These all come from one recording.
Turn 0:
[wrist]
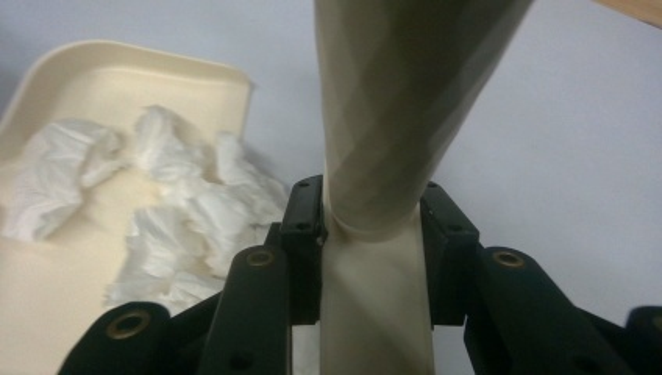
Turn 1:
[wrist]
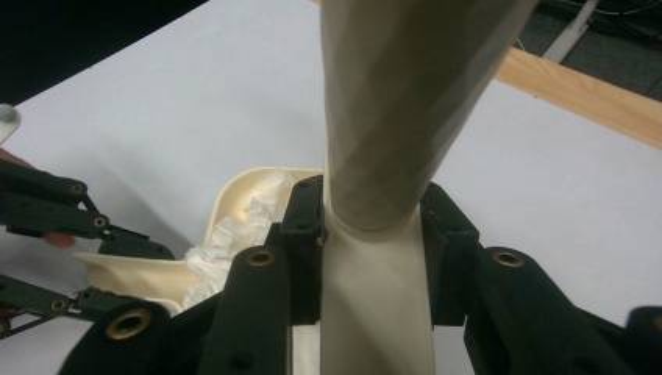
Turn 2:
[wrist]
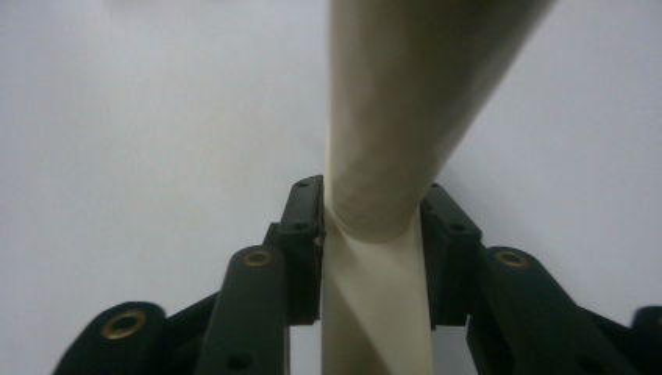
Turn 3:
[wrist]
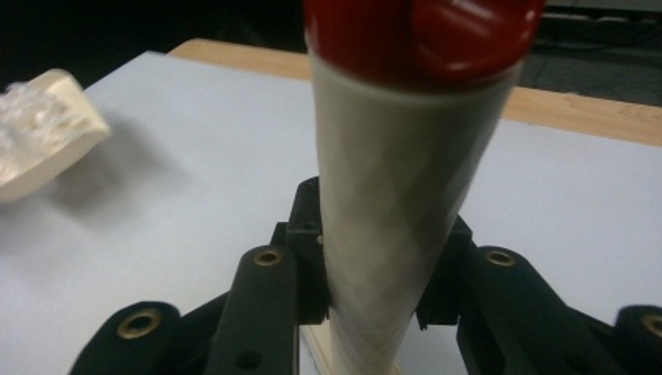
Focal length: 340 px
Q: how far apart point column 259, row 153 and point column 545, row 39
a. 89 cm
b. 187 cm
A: b.
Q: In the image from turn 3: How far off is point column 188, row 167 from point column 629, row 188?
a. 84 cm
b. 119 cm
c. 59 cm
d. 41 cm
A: d.
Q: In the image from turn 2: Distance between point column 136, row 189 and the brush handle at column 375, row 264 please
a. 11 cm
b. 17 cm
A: b.
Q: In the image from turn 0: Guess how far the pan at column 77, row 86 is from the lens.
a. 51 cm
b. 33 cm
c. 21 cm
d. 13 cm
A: c.
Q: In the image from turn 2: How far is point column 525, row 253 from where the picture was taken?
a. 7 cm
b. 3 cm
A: a.
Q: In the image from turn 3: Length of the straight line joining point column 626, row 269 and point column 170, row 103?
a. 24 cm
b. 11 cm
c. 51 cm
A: c.
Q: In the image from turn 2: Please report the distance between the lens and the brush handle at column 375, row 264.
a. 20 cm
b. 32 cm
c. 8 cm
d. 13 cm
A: c.
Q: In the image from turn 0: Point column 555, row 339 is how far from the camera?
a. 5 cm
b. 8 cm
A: a.
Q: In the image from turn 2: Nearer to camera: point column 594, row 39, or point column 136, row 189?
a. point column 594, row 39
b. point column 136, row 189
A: b.
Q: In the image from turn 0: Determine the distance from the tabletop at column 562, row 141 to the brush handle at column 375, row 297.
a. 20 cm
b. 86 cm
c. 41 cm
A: a.
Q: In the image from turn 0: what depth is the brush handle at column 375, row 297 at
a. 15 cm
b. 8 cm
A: b.
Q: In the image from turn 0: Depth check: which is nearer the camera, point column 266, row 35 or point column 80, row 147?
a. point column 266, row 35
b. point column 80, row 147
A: b.
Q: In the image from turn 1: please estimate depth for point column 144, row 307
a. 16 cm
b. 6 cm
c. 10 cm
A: b.
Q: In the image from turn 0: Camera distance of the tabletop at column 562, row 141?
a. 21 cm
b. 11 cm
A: a.
